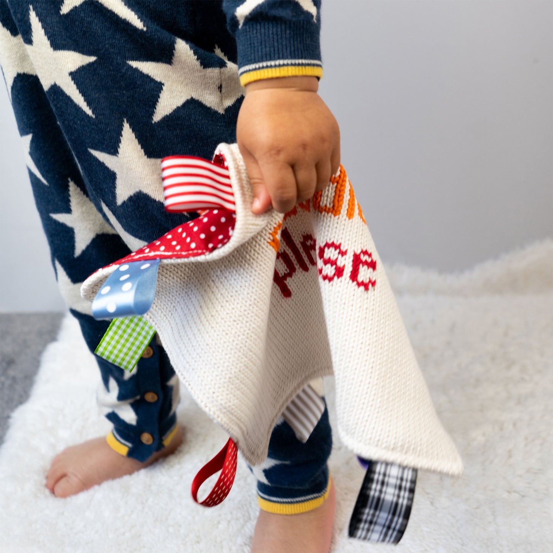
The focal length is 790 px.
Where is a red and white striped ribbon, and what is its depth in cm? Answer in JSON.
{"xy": [195, 185], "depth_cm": 50.4}
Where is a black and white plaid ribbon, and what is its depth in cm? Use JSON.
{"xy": [383, 503], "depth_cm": 51.1}
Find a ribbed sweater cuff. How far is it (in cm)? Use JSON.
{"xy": [278, 50], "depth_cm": 52.3}
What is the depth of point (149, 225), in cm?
64.0
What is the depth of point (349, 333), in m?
0.53
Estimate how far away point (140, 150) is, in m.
0.62
